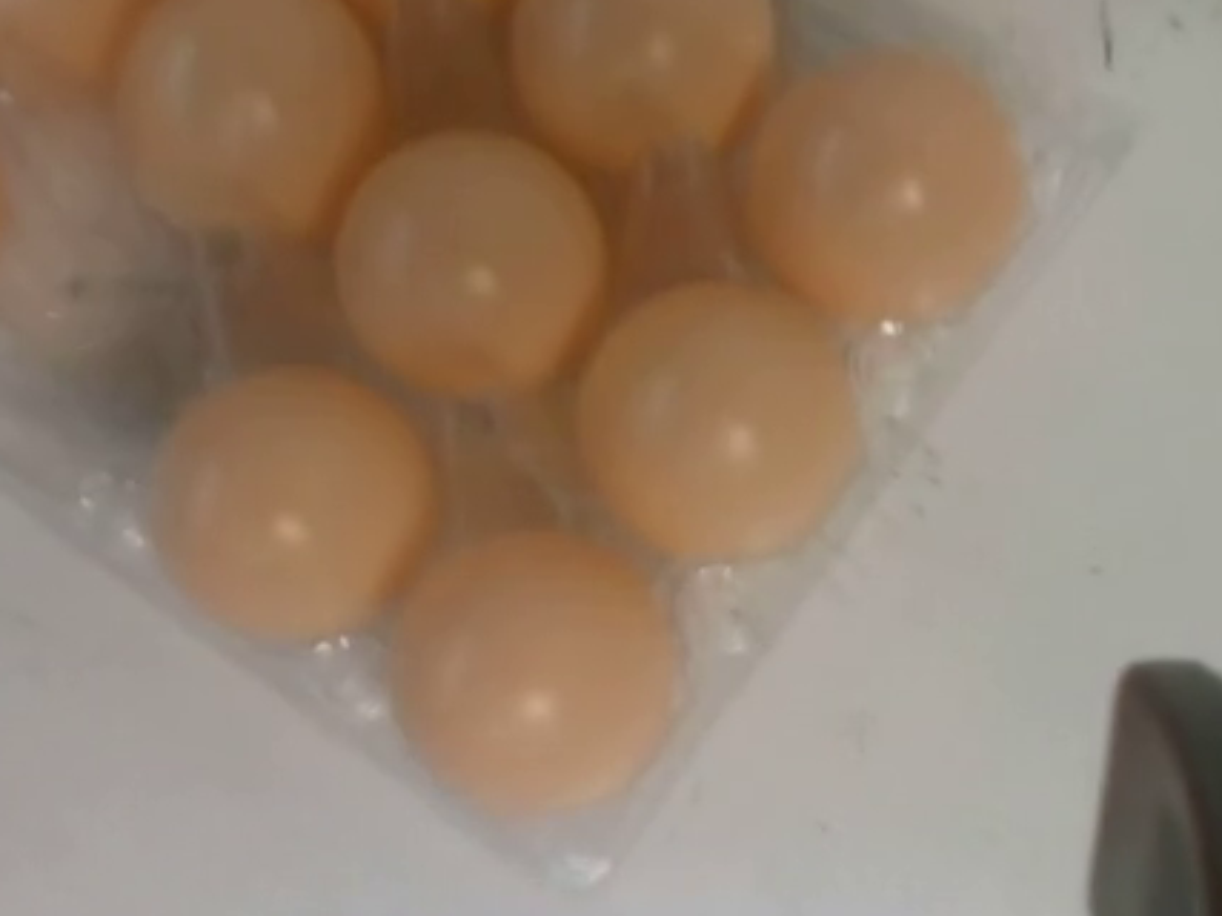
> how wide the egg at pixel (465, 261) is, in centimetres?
4.2 centimetres.
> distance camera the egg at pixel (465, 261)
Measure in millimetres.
266 millimetres.
